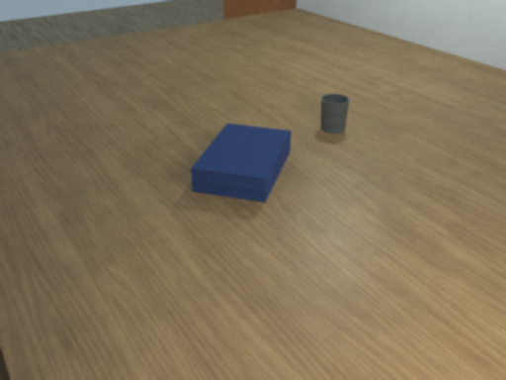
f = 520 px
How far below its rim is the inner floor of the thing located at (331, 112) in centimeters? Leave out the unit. 5
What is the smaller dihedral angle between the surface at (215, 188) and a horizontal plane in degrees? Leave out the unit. 90
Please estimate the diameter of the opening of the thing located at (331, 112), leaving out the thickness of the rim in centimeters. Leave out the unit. 5
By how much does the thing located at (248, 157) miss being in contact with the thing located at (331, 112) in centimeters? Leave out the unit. 10
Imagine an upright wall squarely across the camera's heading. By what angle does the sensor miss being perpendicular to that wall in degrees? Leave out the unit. 59
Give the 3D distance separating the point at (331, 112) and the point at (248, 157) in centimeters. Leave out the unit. 22
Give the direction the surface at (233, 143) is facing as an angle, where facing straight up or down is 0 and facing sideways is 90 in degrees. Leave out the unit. 0
